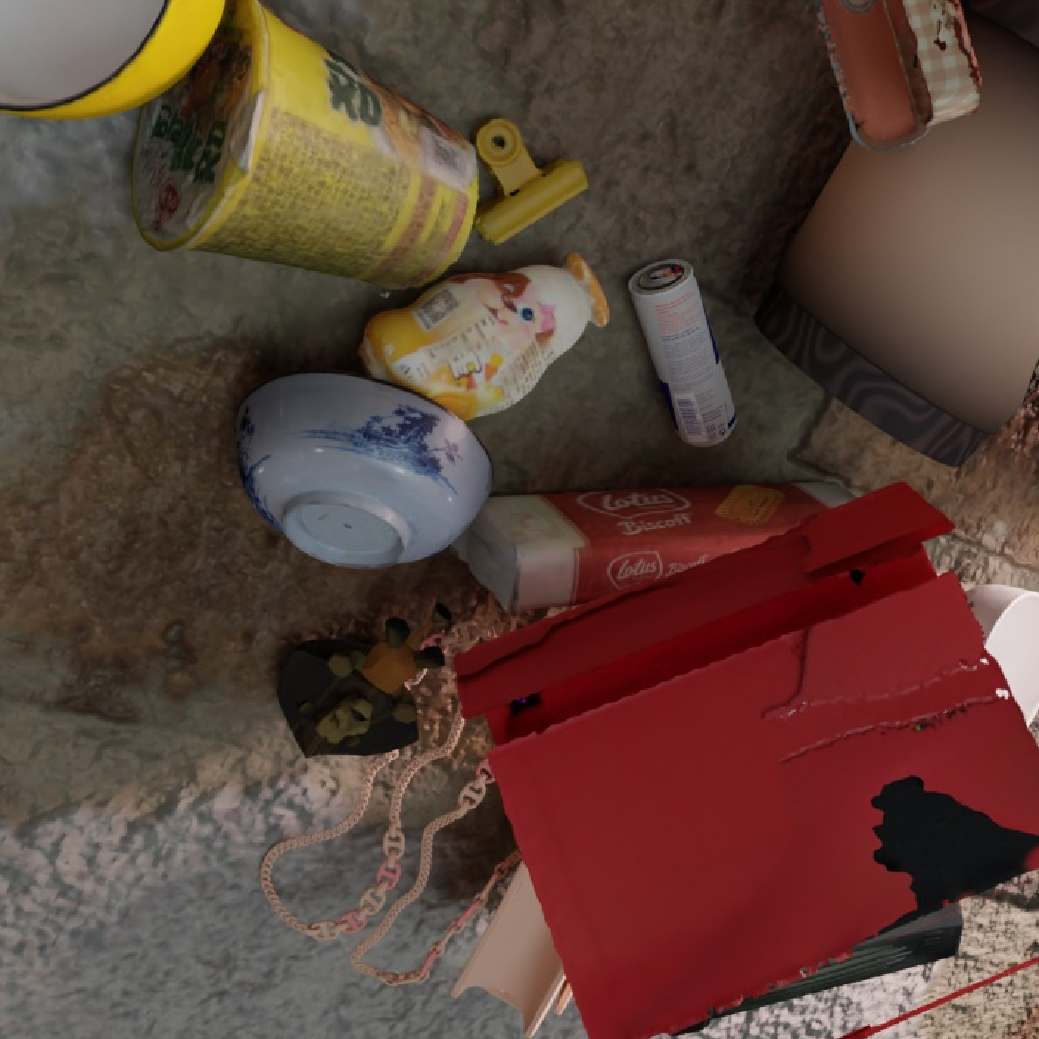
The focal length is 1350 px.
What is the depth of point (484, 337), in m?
0.573
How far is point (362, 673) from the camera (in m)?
0.630
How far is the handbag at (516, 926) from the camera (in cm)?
76.3
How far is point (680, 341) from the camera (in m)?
0.658
